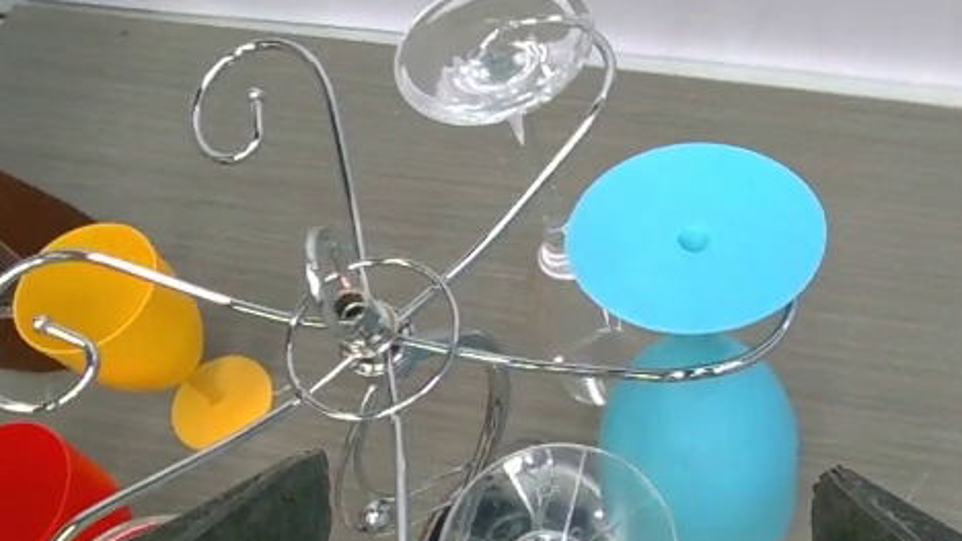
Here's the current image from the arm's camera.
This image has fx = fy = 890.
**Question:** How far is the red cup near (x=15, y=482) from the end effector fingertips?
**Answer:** The gap from the gripper tips to the red cup near (x=15, y=482) is around 0.448 m.

